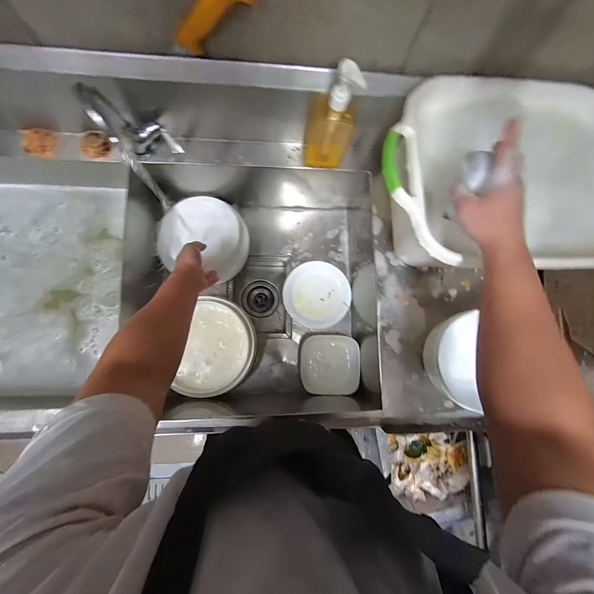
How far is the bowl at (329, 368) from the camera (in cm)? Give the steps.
Endpoints: (329, 334), (329, 395)
Real size ≈ 16.2 cm
Size in pixels = 395 − 334 = 61 px
Focal length ≈ 270 px
Distance = focal length × real size ÷ size in pixels = 270 × 16.2 ÷ 61 = 71.7 cm
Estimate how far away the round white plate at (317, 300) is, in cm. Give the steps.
Endpoints: (316, 260), (316, 331)
Real size ≈ 20.1 cm
Size in pixels = 331 − 260 = 71 px
Distance = focal length × real size ÷ size in pixels = 270 × 20.1 ÷ 71 = 76.4 cm
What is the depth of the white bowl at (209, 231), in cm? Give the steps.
Endpoints: (156, 239), (249, 239)
Real size ≈ 24.8 cm
Size in pixels = 249 − 156 = 93 px
Distance = focal length × real size ÷ size in pixels = 270 × 24.8 ÷ 93 = 72.0 cm
